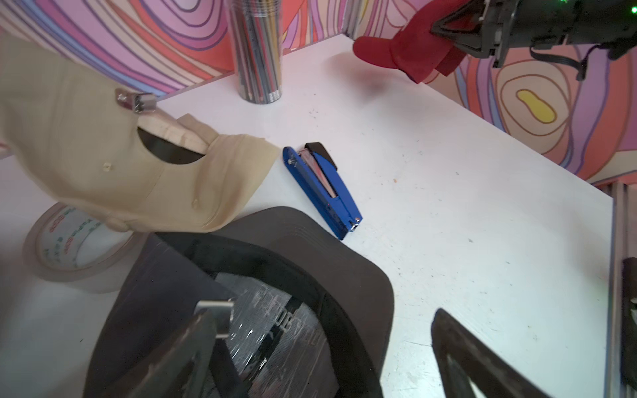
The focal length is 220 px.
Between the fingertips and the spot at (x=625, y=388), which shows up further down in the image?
the spot at (x=625, y=388)

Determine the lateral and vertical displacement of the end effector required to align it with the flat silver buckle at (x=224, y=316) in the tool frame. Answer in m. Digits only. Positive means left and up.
(0.056, -0.030)

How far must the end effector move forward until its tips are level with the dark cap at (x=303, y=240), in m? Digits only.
0.154

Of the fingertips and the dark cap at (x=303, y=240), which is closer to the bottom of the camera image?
the fingertips

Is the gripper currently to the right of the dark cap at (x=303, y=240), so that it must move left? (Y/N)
Y

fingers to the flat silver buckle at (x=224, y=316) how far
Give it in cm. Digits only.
6.8

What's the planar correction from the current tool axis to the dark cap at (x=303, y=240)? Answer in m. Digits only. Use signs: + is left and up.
(0.020, -0.078)

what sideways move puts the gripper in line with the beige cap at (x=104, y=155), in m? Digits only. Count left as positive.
0.204

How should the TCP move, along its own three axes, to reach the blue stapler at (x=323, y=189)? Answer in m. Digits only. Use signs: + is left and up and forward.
(-0.006, -0.044, 0.218)

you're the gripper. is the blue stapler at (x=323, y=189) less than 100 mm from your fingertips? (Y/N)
N

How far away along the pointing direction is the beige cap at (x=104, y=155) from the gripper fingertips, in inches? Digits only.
5.6

